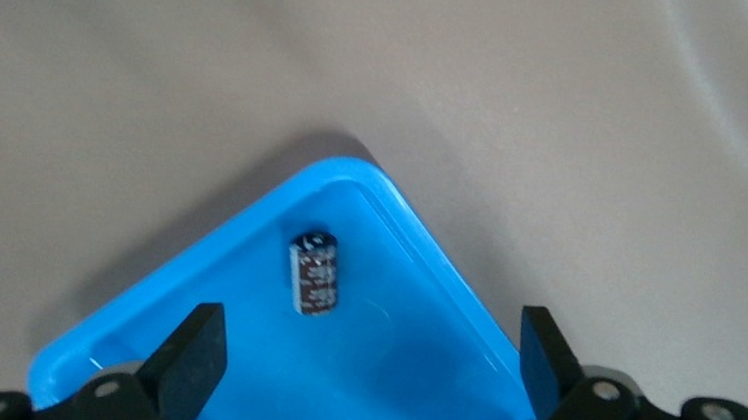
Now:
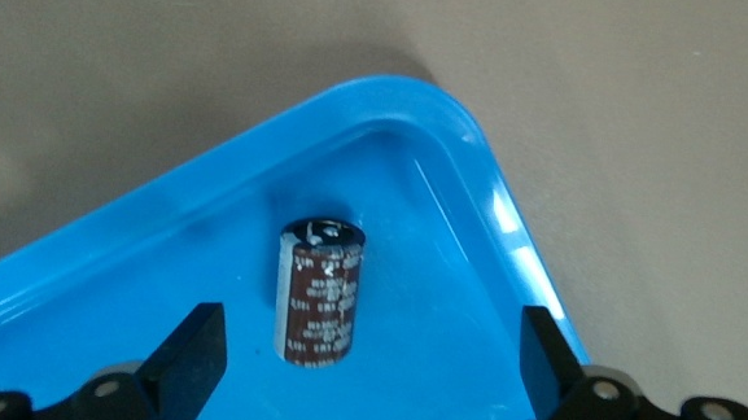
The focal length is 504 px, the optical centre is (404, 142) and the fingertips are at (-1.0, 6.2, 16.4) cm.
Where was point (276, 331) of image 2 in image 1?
[294, 298]
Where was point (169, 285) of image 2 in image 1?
[229, 282]
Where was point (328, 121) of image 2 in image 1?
[306, 185]
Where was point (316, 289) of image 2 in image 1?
[313, 272]
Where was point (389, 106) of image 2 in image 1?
[339, 173]
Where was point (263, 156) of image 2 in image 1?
[276, 209]
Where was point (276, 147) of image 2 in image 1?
[282, 204]
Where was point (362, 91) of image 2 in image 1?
[322, 166]
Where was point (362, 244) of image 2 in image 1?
[335, 245]
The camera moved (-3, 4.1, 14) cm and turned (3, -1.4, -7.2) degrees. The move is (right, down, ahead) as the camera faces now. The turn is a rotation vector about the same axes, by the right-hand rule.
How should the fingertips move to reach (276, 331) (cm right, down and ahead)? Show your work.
Same point in image 1: (294, 298)
Lens distortion: small, but the parallax is too slight for a reliable depth
Estimated depth ≈ 17.9 cm
Right of the camera = (x - centre x) × depth / focal length = (276 - 404) × 17.9 / 504 = -4.5 cm
Down from the camera = (y - centre y) × depth / focal length = (331 - 142) × 17.9 / 504 = 6.7 cm
From the fingertips = (right, down, depth) - fingertips = (-4.5, 6.7, 17.9) - (-1.0, 6.2, 16.4) = (-3.5, 0.5, 1.5) cm
Between the fingers? maybe
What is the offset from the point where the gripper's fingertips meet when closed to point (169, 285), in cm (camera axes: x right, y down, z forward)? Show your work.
Same point in image 1: (229, 282)
Lens distortion: small
Corrected for the turn = (229, 282) rotated by (-3, 1.4, 7.2) degrees = (222, 287)
Shift in x = 222 - 169 = 53 px
Pixels from centre = 222 - 404 = -182 px
Depth = (focal length × move right - pixels from centre × move ahead) / shift = (504 × (-3) - (-182) × 14) / 53 = (-1512 - (-2548)) / 53 = 1036 / 53 = 19.5 cm
Right of the camera = (x - centre x) × depth / focal length = (169 - 404) × 19.5 / 504 = -9.1 cm
Down from the camera = (y - centre y) × depth / focal length = (285 - 142) × 19.5 / 504 = 5.5 cm
From the fingertips = (right, down, depth) - fingertips = (-9.1, 5.5, 19.5) - (-1.0, 6.2, 16.4) = (-8.1, -0.7, 3.1) cm
Between the fingers? no
